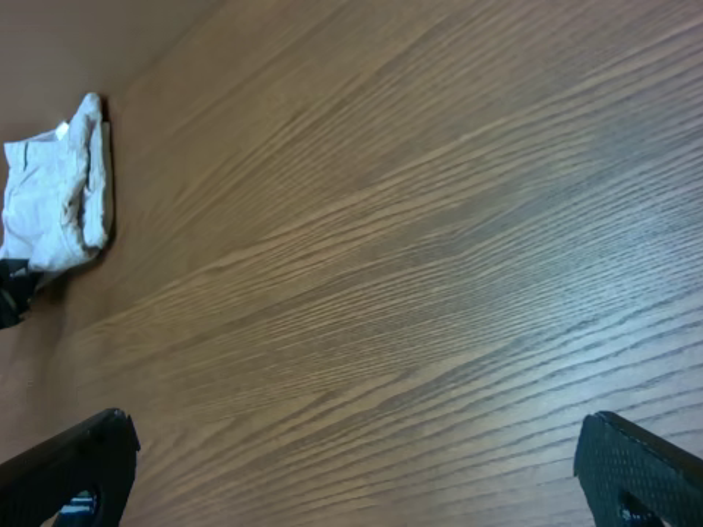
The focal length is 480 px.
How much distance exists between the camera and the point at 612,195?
0.300m

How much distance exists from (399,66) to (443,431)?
12.24 inches

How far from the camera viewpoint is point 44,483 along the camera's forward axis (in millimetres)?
68

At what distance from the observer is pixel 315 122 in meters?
0.471

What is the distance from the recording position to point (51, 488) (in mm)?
70

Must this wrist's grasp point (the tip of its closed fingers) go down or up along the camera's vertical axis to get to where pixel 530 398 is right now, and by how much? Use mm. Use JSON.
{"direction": "down", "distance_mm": 51}

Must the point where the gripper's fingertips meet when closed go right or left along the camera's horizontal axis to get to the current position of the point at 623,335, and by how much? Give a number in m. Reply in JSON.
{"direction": "right", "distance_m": 0.160}

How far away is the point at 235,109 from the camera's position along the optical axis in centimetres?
55.4

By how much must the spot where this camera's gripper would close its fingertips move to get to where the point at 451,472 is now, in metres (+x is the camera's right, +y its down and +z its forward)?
(0.066, 0.105, 0.221)

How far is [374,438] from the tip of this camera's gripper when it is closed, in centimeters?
27.7

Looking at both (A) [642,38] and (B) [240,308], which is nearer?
(A) [642,38]

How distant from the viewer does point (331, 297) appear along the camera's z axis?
0.408 m

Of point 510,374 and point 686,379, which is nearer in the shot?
point 686,379

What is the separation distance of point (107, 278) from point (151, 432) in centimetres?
22.9

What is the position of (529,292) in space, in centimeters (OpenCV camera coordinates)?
(11.8, 1.9, 31.5)

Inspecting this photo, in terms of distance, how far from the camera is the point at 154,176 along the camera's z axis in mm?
618

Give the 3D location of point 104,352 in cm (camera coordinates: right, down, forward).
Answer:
(-30.5, 11.0, 58.7)

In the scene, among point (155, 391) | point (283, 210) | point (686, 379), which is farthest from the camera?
point (155, 391)

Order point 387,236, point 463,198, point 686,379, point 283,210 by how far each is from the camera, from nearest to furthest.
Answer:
point 686,379, point 463,198, point 387,236, point 283,210

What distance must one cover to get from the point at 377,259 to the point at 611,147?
186 millimetres

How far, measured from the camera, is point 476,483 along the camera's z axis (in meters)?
0.305

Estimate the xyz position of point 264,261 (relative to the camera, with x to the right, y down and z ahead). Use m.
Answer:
(-0.085, -0.002, 0.465)

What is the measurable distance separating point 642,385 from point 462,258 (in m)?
0.138

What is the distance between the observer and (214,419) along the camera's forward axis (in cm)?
45.3

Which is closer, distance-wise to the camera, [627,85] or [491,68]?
[627,85]

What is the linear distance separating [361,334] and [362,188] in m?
0.128

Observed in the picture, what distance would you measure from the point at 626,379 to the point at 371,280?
0.632ft
